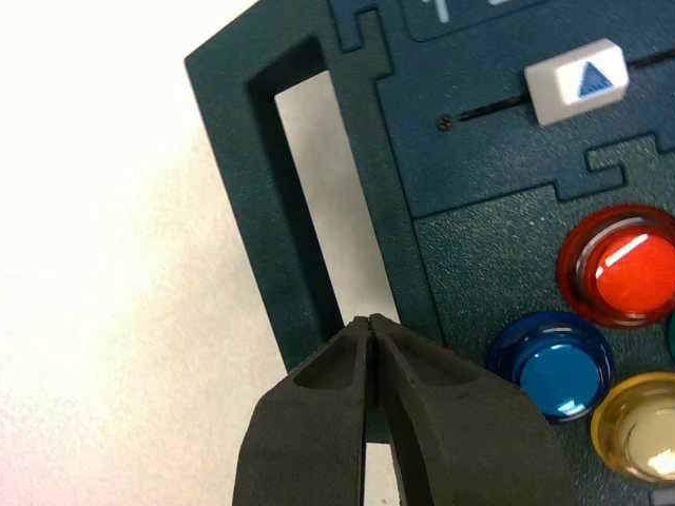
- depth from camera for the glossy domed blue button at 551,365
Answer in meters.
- 0.112 m
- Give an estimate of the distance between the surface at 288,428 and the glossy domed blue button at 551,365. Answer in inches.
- 2.8 in
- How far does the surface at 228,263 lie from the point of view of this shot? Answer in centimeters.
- 21.3 cm
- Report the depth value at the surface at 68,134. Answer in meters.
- 0.206 m
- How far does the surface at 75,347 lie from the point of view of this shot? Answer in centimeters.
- 23.5 cm
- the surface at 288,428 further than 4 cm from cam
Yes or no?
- yes
